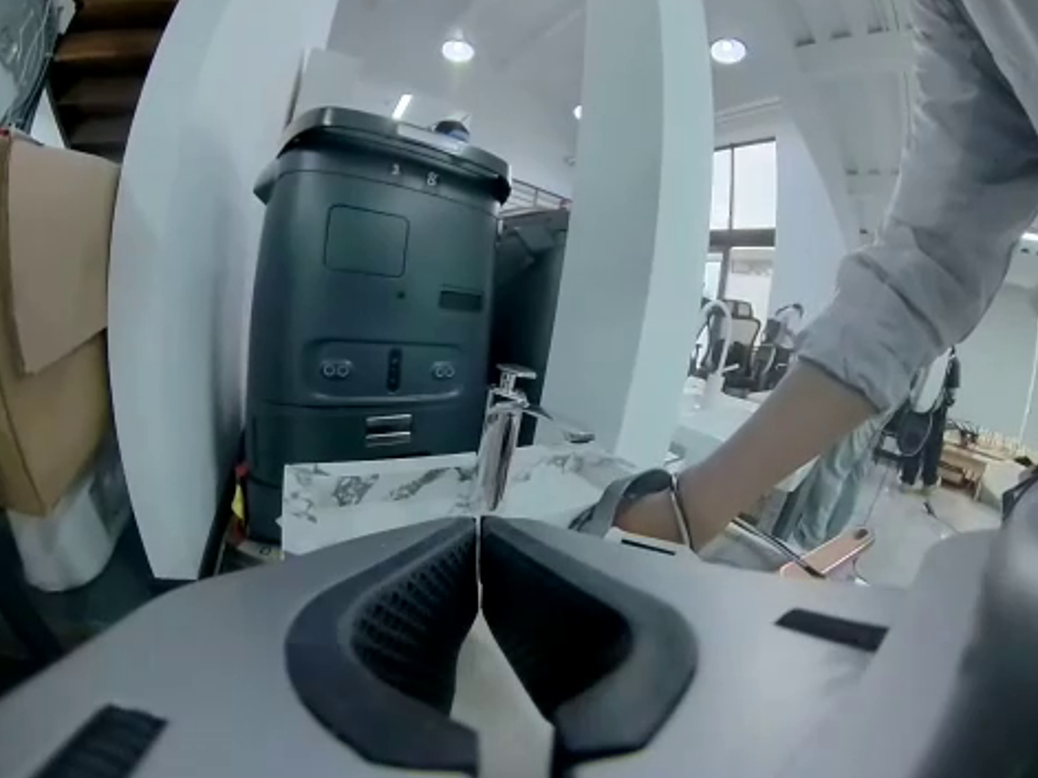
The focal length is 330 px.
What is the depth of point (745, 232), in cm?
388.6
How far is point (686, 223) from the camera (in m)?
0.590
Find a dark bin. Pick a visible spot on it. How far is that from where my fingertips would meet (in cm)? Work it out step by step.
Where the fingertips would meet: pixel (501, 507), depth ≈ 11.0 cm
Dark bin: pixel (366, 303), depth ≈ 63.7 cm
Forward = object depth − fingertip depth = 63.7 − 11.0 = 52.7 cm
Right of the fingertips ≈ -22.9 cm
Down from the fingertips ≈ -15.6 cm
Distance = √(forward² + right² + down²) = √(52.7² + (-22.9)² + (-15.6)²) = 59.5 cm
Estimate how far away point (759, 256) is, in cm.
373.7
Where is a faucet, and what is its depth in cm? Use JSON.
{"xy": [501, 428], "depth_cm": 35.6}
